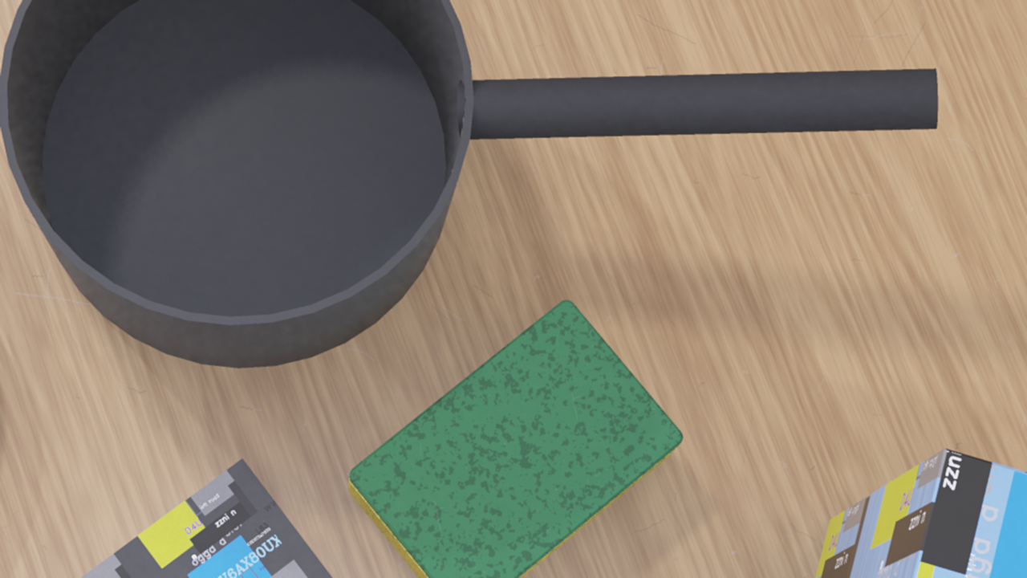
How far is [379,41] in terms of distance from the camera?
3.232 feet

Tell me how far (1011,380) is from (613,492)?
0.177m

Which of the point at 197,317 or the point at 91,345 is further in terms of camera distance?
the point at 91,345

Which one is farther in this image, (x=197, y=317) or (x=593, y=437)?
(x=593, y=437)

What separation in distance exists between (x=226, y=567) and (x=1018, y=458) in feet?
1.035

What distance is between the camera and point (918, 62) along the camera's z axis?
1.005 m

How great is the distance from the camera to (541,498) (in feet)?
3.004

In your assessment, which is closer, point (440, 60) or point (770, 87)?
point (770, 87)

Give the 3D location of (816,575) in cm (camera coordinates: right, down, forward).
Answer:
(11.8, 11.1, 95.4)

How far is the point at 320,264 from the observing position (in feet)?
3.160

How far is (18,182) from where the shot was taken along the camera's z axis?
0.868m

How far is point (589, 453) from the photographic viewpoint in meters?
0.921

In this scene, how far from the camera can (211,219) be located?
96.4 centimetres

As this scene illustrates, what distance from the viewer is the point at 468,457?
3.008 ft

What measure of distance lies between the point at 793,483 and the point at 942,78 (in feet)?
0.592

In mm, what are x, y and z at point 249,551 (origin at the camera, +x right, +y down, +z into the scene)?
(-98, 97, 906)

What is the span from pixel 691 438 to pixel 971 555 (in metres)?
0.203
